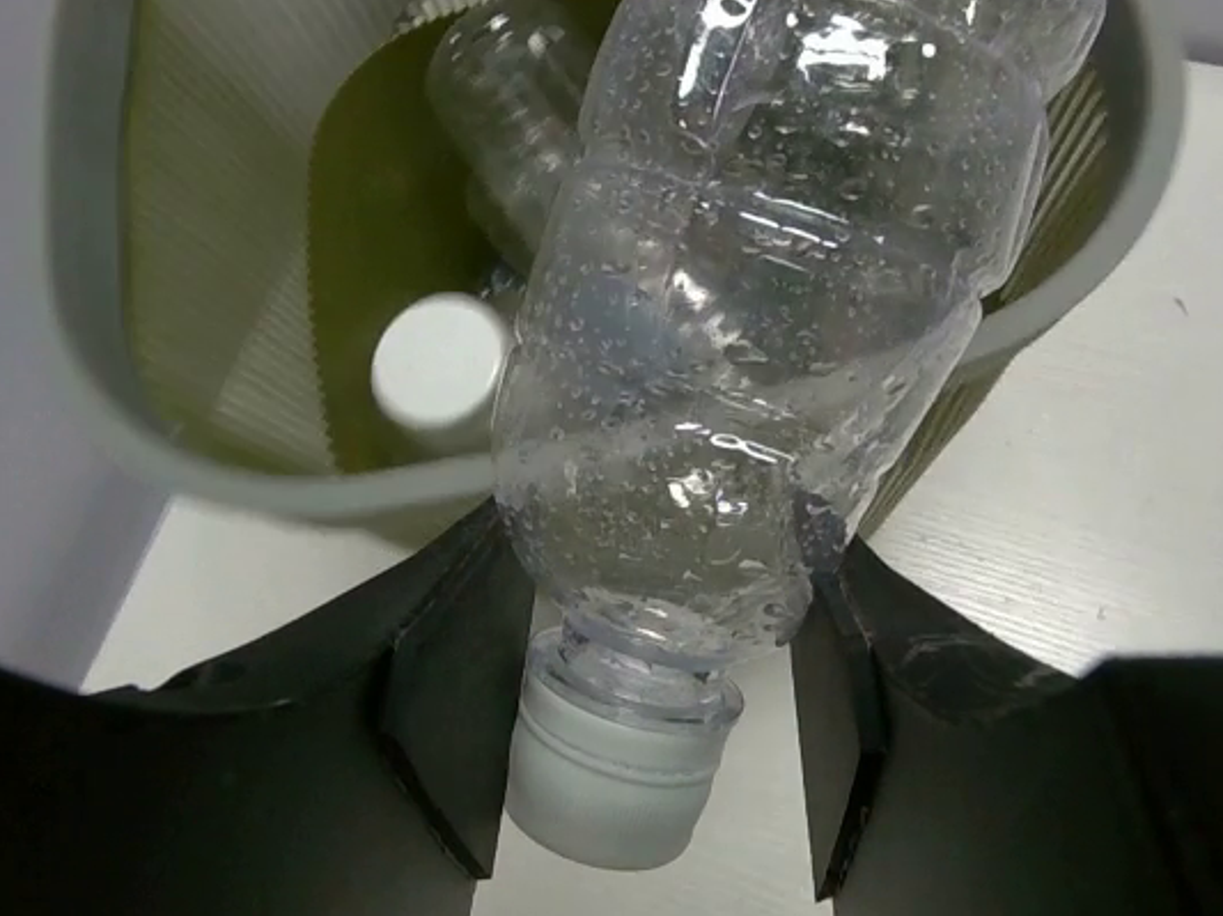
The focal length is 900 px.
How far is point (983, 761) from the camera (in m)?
0.049
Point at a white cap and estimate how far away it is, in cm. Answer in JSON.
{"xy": [606, 793], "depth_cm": 10.7}
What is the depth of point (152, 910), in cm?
5.0
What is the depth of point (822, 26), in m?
0.113
